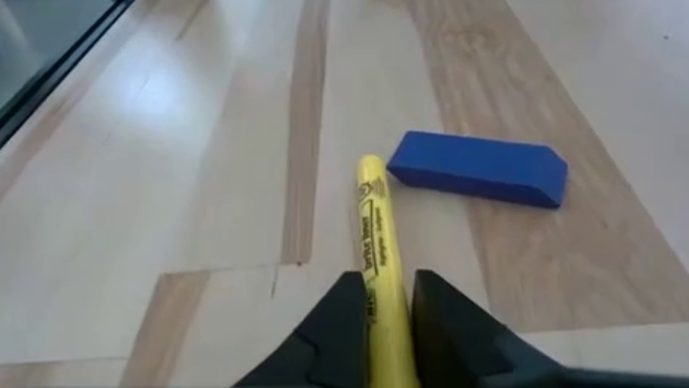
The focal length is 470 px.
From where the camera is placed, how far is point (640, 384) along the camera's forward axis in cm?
3.7

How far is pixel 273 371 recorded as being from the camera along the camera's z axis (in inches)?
2.44

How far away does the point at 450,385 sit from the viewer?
7.1 cm

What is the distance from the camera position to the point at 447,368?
0.235ft

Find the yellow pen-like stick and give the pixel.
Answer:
(374, 225)

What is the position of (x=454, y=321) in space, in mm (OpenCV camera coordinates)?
(18, 21, 79)

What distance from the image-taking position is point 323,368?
6.3 cm

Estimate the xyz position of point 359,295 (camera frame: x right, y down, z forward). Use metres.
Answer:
(0.003, 0.020, 0.091)

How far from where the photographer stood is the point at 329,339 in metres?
0.071

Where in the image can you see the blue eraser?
[478, 168]

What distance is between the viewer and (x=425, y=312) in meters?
0.087

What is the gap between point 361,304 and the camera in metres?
0.087
